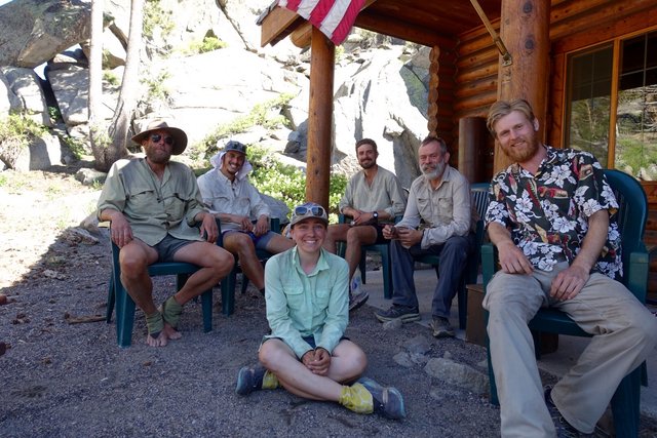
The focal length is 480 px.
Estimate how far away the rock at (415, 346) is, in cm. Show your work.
Edge pixels: (403, 344), (431, 344)
True span ≈ 19.8 cm
Span in pixels = 431 − 403 = 28 px
Depth = focal length × true span ÷ span in pixels = 480 × 19.8 ÷ 28 = 339.4 cm
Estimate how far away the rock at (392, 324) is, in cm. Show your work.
Edge pixels: (382, 327), (403, 322)
True span ≈ 17.0 cm
Span in pixels = √((403 − 382)² + (327 − 322)²) = 22 px
Depth = focal length × true span ÷ span in pixels = 480 × 17.0 ÷ 22 = 370.9 cm
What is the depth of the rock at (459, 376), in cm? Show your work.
Edge pixels: (425, 366), (487, 387)
True span ≈ 38.8 cm
Span in pixels = √((487 − 425)² + (387 − 366)²) = 65 px
Depth = focal length × true span ÷ span in pixels = 480 × 38.8 ÷ 65 = 286.5 cm
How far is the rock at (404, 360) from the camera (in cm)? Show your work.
Edge pixels: (392, 358), (411, 358)
True span ≈ 12.2 cm
Span in pixels = 411 − 392 = 19 px
Depth = focal length × true span ÷ span in pixels = 480 × 12.2 ÷ 19 = 308.2 cm
